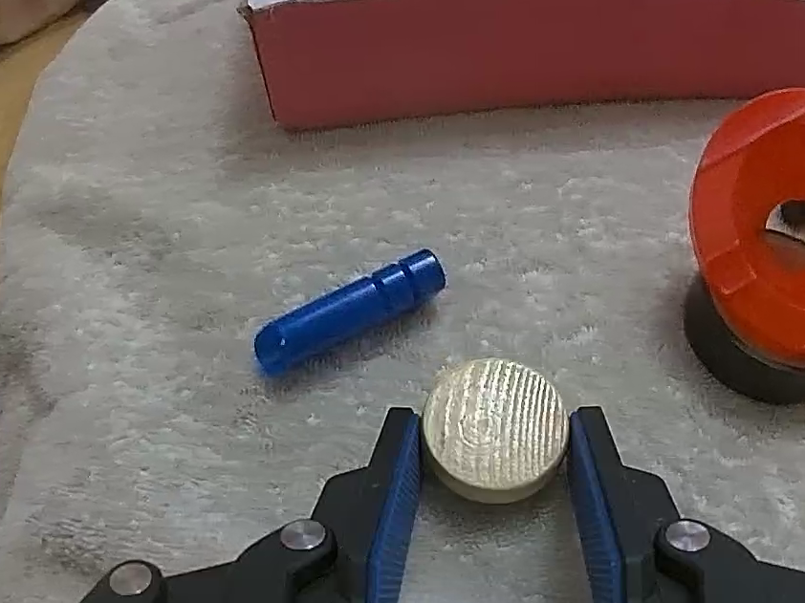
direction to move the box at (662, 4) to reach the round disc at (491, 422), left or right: left
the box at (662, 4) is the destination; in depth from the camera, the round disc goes farther
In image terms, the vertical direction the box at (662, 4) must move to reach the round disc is down.
